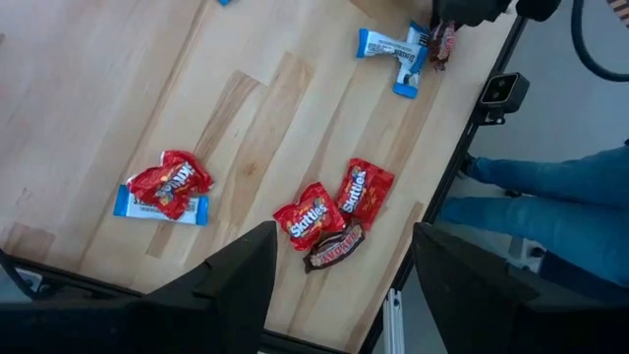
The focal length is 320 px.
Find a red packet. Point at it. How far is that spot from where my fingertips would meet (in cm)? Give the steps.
Where the fingertips would meet: pixel (346, 235), depth ≈ 11.0 cm
Red packet: pixel (311, 216), depth ≈ 38.3 cm
Forward = object depth - fingertip depth = 38.3 - 11.0 = 27.3 cm
Right of the fingertips ≈ -1.8 cm
Down from the fingertips ≈ 2.5 cm
Straight-line distance = √(forward² + right² + down²) = √(27.3² + (-1.8)² + 2.5²) = 27.5 cm
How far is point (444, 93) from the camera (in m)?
0.443
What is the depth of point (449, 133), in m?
0.453
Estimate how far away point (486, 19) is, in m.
0.311
